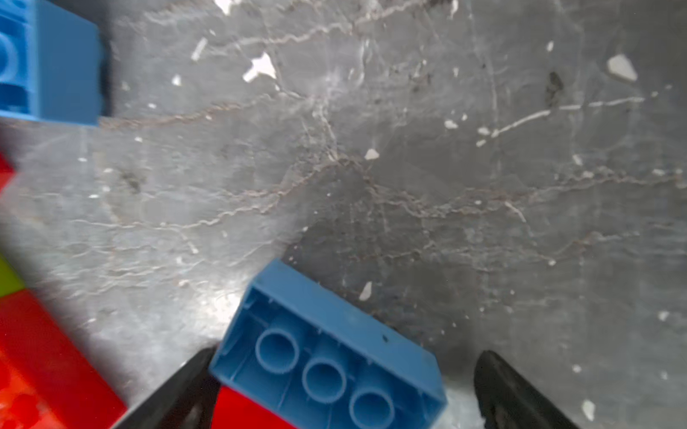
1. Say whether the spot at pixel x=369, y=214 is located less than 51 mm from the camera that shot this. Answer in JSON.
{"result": false}
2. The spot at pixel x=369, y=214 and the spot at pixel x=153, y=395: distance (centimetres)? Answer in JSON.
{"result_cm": 7.4}
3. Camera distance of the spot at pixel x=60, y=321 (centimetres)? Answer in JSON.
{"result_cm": 12.4}
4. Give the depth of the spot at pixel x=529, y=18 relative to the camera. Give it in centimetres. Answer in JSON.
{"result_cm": 8.2}
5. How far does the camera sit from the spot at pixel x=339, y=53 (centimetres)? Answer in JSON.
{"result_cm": 9.1}
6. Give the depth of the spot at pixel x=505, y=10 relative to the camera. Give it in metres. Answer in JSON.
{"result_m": 0.082}
